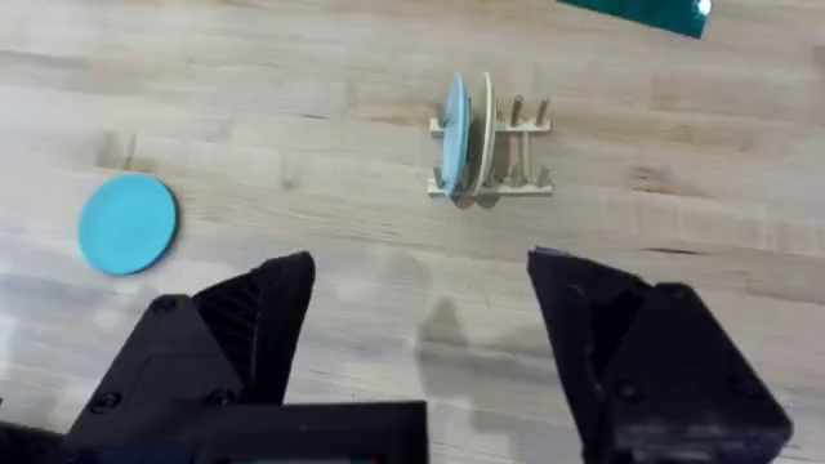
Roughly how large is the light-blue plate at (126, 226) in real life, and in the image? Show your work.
Physical span ≈ 11.5 cm
Opposite edges: (127, 174), (127, 273)
Span in the image = 273 - 174 = 99 px
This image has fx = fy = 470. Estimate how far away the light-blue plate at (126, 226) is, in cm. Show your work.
Depth = focal length * physical span / span in the image = 470 * 11.5 / 99 = 54.6 cm
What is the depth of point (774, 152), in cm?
47.5
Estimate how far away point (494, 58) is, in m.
0.530
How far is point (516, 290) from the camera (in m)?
0.472
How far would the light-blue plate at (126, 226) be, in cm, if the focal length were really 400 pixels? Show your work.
Depth = focal length * physical span / span in the image = 400 * 11.5 / 99 = 46.5 cm
